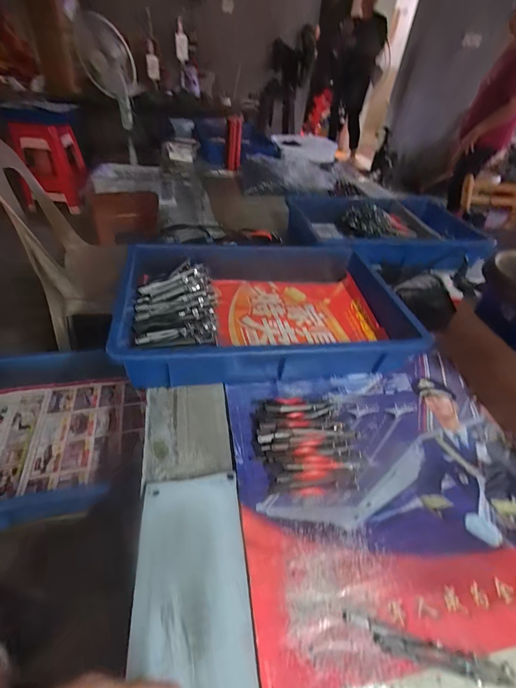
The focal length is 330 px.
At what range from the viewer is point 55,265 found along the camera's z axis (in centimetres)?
92.8

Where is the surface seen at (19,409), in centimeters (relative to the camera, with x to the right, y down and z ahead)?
(-43.6, 11.9, 60.2)

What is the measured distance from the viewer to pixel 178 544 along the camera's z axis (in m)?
0.29

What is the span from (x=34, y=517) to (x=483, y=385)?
0.67 m

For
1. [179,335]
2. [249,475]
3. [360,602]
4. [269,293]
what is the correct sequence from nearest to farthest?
[360,602] < [249,475] < [179,335] < [269,293]

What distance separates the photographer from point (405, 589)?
30.0 cm

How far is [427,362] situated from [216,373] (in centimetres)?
34.8

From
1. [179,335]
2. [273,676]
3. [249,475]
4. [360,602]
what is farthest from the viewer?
[179,335]

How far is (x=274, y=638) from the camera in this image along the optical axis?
10.36 inches

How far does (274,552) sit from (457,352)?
0.43 meters

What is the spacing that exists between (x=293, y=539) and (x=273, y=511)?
0.03 m

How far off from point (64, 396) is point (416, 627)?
627 millimetres

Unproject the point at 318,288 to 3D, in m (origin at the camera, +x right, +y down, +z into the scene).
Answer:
(0.120, -0.110, 0.655)

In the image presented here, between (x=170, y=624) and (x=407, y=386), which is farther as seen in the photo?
(x=407, y=386)

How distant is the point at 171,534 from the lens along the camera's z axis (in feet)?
0.98

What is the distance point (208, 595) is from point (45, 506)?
28.9cm

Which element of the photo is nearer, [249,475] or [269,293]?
[249,475]

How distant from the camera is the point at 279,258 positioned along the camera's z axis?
64.2 centimetres

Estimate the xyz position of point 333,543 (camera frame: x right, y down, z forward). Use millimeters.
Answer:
(73, 193, 319)

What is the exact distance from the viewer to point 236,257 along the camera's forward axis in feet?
2.02

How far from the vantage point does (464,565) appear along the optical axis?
31.9 centimetres

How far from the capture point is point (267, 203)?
1.07 metres
